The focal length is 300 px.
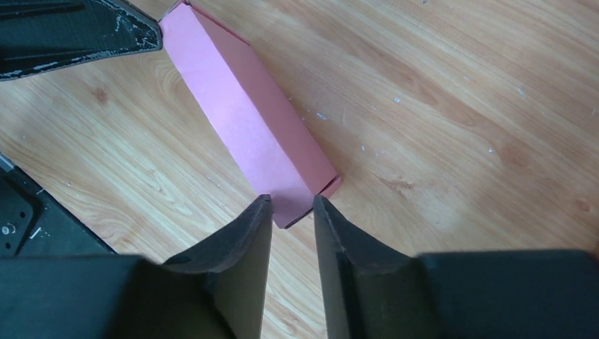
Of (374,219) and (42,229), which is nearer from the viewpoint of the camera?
(374,219)

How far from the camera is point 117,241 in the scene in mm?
280

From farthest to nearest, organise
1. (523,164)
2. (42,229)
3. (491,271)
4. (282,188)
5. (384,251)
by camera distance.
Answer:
(42,229) → (523,164) → (282,188) → (384,251) → (491,271)

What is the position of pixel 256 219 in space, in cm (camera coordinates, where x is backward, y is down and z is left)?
(-10.9, 1.8, 1.4)

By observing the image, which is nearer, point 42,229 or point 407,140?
point 407,140

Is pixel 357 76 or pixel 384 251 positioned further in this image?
pixel 357 76

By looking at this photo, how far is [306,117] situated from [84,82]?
0.206 meters

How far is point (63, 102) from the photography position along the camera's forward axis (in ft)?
0.908

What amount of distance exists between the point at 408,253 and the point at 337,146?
93 millimetres

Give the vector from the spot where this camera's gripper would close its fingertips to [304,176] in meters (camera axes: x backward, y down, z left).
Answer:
(-0.001, -0.014, -0.010)

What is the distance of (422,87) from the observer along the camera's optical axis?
8.03 inches

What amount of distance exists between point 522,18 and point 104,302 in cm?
24.7

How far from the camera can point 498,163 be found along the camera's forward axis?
19.8 centimetres

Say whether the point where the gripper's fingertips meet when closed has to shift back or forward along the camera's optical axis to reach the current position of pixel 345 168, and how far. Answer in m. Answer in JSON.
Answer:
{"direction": "forward", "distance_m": 0.073}

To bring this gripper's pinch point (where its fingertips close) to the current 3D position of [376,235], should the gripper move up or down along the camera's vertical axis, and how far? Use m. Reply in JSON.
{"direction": "down", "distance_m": 0.032}

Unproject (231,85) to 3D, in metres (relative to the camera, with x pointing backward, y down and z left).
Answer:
(-0.150, -0.041, 0.032)

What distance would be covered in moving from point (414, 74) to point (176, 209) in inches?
8.51

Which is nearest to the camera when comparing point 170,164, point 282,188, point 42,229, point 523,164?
point 282,188

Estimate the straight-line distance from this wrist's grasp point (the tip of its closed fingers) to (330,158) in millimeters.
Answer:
85

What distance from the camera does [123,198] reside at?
0.273m

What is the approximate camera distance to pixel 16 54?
0.134 meters

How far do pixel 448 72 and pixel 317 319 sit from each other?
207 millimetres

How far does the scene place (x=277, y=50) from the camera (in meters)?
0.225

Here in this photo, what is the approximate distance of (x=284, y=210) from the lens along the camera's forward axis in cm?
14.8

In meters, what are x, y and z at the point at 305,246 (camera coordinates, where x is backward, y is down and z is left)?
(-0.237, 0.062, -0.007)

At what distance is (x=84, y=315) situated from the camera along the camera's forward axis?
1.19 inches

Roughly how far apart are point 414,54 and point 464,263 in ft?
0.656
